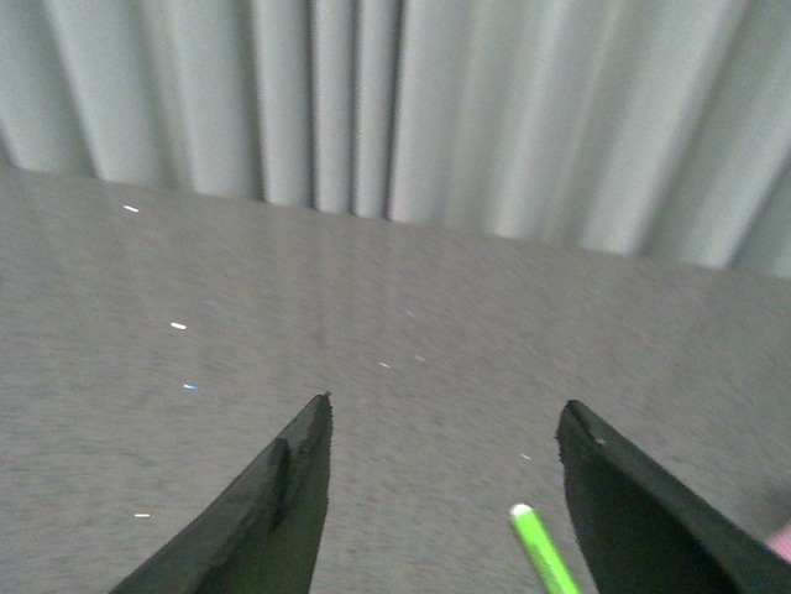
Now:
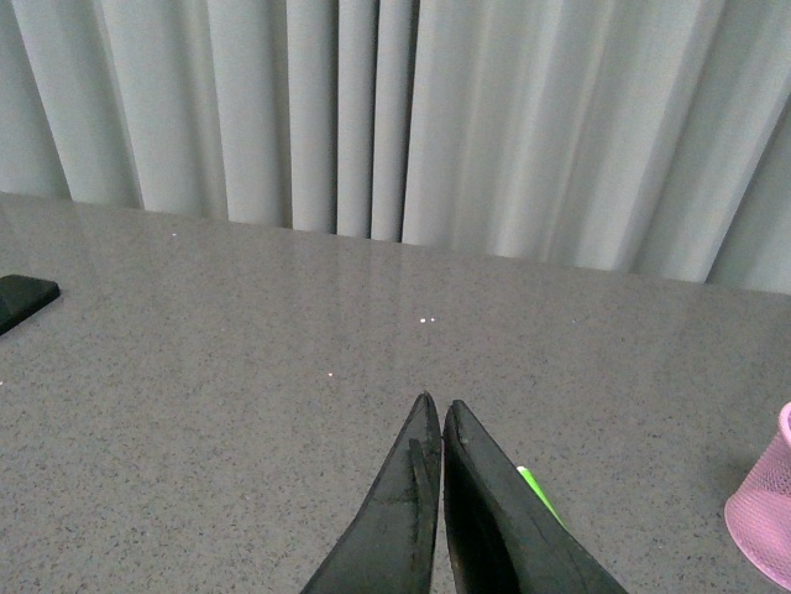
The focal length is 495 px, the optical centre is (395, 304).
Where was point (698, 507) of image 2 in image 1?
hidden
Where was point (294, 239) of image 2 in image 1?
[268, 215]
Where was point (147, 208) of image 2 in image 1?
[103, 177]
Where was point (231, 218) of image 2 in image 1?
[198, 189]
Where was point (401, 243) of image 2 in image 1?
[388, 220]
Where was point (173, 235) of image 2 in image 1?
[131, 210]
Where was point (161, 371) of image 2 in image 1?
[100, 379]
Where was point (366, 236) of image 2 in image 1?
[349, 211]
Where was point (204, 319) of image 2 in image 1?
[157, 313]
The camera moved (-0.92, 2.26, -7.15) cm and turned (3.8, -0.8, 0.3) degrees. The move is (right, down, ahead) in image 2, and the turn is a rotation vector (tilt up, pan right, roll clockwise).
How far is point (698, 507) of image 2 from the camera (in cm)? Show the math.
Same point in image 1: hidden, so can't triangulate
Depth by eye ≈ 35.4 cm
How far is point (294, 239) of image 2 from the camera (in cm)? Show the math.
Same point in image 1: (268, 215)
Lens distortion: small
With the camera's turn undone = (268, 215) rotated by (-3.8, 0.8, -0.3) degrees = (276, 249)
Disparity in x = 276 - 294 = -18 px
Pixels from centre = 276 - 395 = -119 px
Depth = (focal length · move right - pixels from centre · move ahead) / disparity = (495 · (-0.92) - (-119) · (-7.15)) / (-18) = (-455.4 - 850.85) / (-18) = -1306.25 / (-18) = 72.6 cm
